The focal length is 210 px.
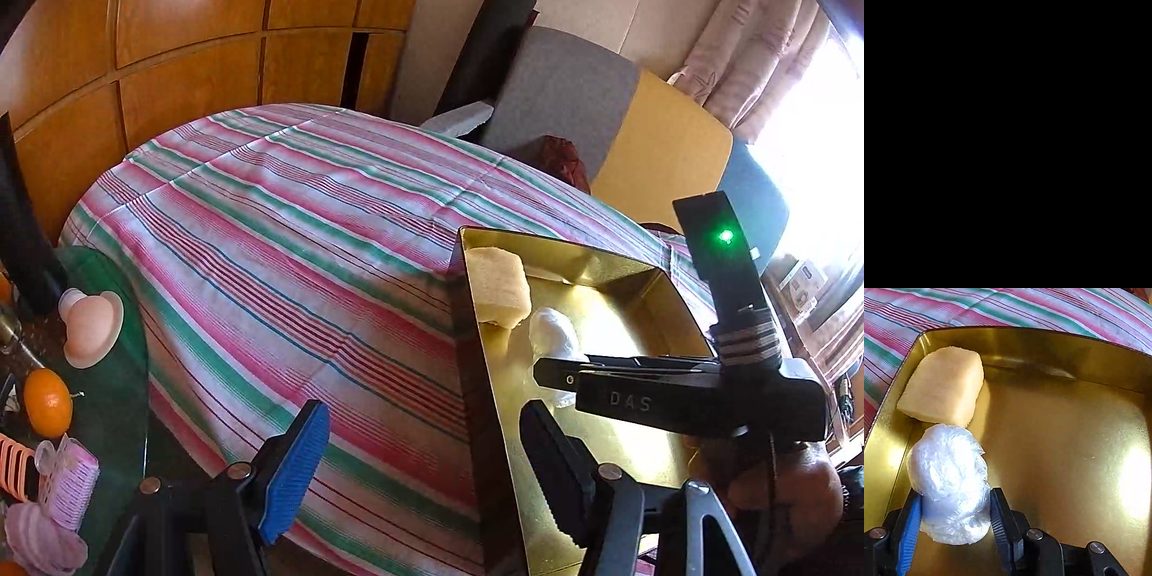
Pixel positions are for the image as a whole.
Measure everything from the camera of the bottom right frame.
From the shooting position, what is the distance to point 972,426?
18.2cm

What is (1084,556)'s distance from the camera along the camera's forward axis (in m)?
0.073

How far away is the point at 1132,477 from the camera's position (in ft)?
0.548

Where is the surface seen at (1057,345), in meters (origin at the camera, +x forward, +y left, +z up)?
(0.175, -0.047, 0.075)

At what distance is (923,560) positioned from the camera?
0.440ft

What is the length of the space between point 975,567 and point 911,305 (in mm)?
358

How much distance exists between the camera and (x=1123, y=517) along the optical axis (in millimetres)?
153

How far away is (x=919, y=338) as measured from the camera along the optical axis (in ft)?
0.537

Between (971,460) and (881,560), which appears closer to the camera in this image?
(881,560)

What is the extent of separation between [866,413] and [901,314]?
0.181 metres

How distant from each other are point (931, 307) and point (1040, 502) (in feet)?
0.977

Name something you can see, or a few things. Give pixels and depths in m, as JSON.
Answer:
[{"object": "pale yellow sponge block", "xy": [944, 390], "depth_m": 0.146}]

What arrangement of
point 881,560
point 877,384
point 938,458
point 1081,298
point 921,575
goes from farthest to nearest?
point 1081,298, point 877,384, point 921,575, point 938,458, point 881,560

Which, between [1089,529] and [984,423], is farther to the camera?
[984,423]

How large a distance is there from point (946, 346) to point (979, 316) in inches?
4.03

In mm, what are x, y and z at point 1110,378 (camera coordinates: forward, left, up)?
(195, -107, 53)

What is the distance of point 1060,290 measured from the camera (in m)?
0.284

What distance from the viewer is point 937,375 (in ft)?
0.500
